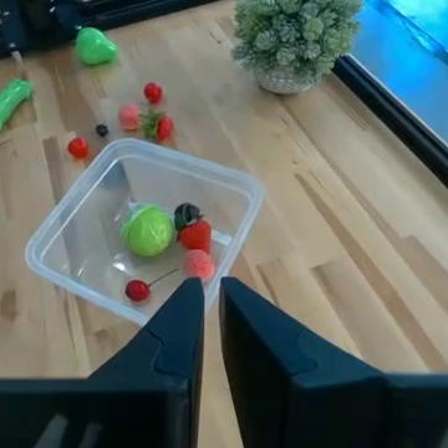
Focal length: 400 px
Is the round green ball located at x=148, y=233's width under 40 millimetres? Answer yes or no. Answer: No
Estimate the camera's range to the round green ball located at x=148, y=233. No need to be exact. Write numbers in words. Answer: Three hundred eighty-eight millimetres
